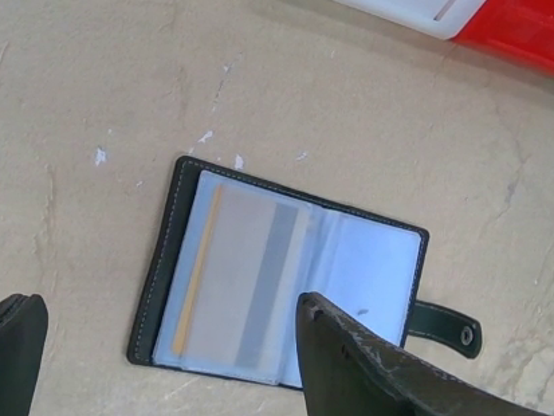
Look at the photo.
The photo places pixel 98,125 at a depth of 26 centimeters.
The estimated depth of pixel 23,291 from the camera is 25 centimeters.
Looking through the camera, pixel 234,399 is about 30 centimeters away.
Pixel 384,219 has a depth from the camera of 33 centimeters.
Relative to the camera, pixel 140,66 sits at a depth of 27 centimeters.
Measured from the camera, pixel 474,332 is 33 centimeters away.
